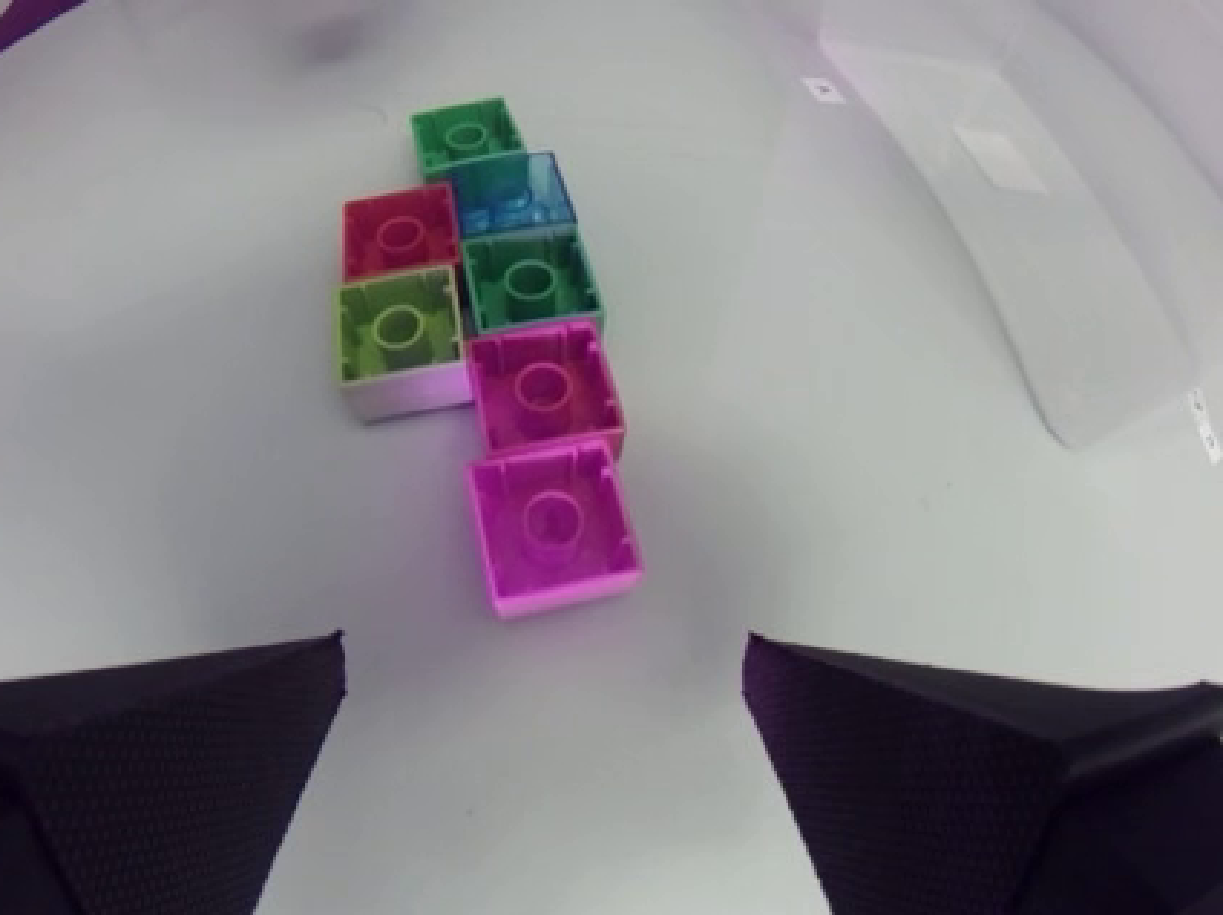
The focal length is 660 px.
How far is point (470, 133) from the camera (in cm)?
18.7
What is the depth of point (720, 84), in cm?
22.8
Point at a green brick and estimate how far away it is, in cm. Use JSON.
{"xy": [458, 133], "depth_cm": 18.6}
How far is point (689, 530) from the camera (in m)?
0.160
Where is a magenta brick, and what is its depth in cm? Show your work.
Position in the image: (556, 536)
Edge pixels: (537, 451), (570, 603)
Size in pixels = sqrt((570 - 537)**2 + (603 - 451)**2) = 156 px
Physical size ~ 3.4 cm
Depth = focal length * physical size / size in pixels = 660 * 3.4 / 156 = 14.4 cm
